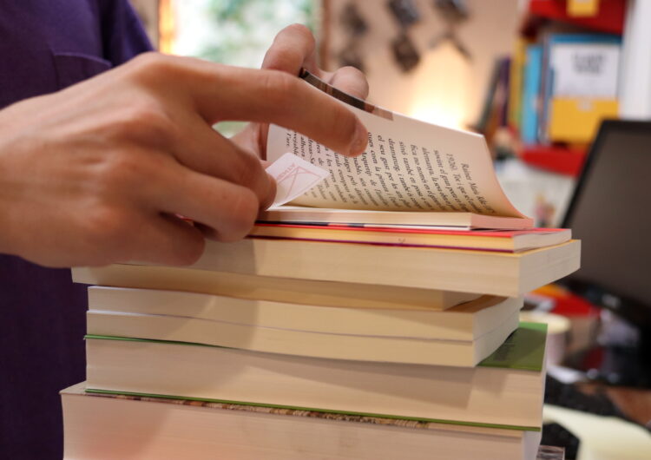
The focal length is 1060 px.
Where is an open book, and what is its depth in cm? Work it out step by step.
Position in the image: (397, 175)
Edges: (267, 157), (530, 220)
Size in pixels = √((530 − 267)² + (220 − 157)²) = 270 px
Physical size ≈ 12.7 cm
Depth = focal length × physical size / size in pixels = 1060 × 12.7 / 270 = 49.9 cm
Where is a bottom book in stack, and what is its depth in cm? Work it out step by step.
Position in the image: (301, 403)
Edges: (65, 403), (541, 406)
Size in pixels = √((541 − 65)² + (406 − 403)²) = 476 px
Physical size ≈ 22.0 cm
Depth = focal length × physical size / size in pixels = 1060 × 22.0 / 476 = 49.0 cm
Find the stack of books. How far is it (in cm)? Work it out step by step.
Position in the image: (322, 339)
Edges: (62, 391), (575, 266)
Size in pixels = √((575 − 62)² + (391 − 266)²) = 528 px
Physical size ≈ 24.1 cm
Depth = focal length × physical size / size in pixels = 1060 × 24.1 / 528 = 48.4 cm
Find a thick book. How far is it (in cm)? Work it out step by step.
Position in the image: (391, 266)
Edges: (75, 269), (575, 269)
Size in pixels = 575 − 75 = 500 px
Physical size ≈ 21.9 cm
Depth = focal length × physical size / size in pixels = 1060 × 21.9 / 500 = 46.4 cm
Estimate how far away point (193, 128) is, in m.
0.44
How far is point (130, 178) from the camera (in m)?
0.43
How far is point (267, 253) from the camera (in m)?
0.48
